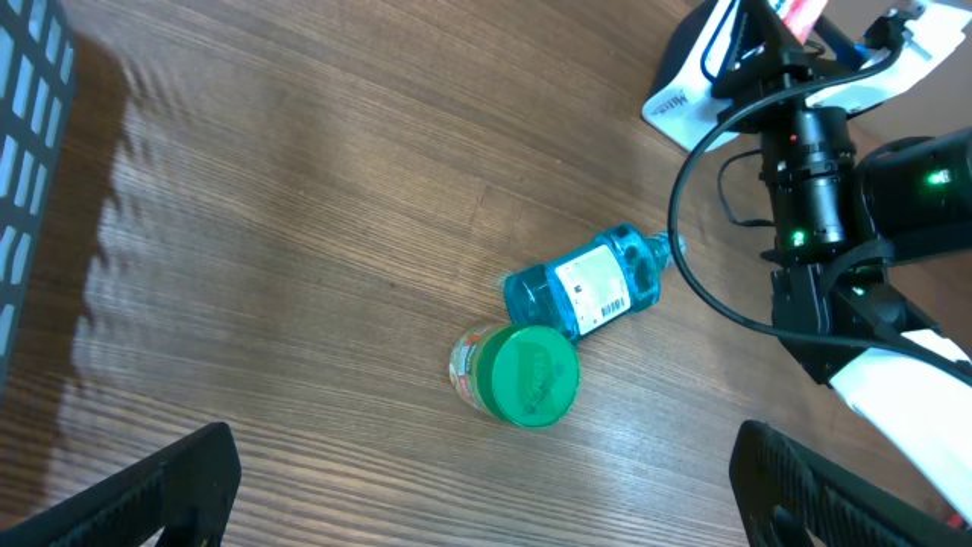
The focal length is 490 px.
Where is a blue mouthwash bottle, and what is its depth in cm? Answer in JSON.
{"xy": [571, 294], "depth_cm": 38.9}
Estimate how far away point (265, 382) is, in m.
0.330
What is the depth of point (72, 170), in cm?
29.9
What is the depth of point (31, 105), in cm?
23.1
